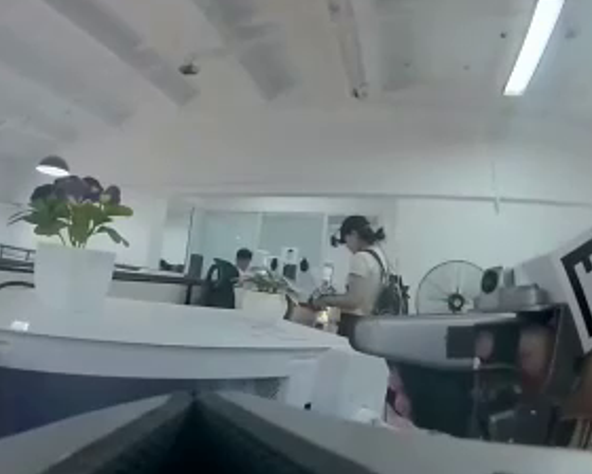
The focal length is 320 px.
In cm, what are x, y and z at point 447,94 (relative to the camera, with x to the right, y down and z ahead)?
(183.0, -160.5, 361.3)

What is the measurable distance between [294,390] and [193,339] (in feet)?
0.416

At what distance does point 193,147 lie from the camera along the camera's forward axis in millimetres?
4248

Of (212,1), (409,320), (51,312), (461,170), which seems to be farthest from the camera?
(461,170)

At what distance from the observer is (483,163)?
11.352 feet

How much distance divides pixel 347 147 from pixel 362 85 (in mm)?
723

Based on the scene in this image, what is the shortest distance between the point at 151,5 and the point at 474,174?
3.781 m

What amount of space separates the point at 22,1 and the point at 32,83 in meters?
1.291

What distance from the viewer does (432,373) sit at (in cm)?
20.5

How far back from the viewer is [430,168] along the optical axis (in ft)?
11.839

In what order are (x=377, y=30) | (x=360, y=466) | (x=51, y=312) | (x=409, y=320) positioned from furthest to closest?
(x=377, y=30)
(x=51, y=312)
(x=409, y=320)
(x=360, y=466)

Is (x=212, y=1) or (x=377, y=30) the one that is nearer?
(x=212, y=1)

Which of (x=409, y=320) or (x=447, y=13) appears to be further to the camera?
(x=447, y=13)

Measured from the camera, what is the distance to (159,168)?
4323 millimetres

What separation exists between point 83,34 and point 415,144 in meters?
3.949

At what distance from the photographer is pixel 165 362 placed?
0.771 ft

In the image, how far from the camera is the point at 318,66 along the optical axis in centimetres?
348.8

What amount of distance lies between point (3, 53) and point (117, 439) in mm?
4584

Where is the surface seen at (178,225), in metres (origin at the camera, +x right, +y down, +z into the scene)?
(-1.699, -0.169, 4.450)

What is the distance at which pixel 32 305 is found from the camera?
23.6 centimetres

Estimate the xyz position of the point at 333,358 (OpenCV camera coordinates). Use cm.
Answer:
(4.3, 12.7, 33.7)

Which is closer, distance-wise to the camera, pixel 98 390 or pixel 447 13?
pixel 98 390

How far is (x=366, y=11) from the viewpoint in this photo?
8.360ft
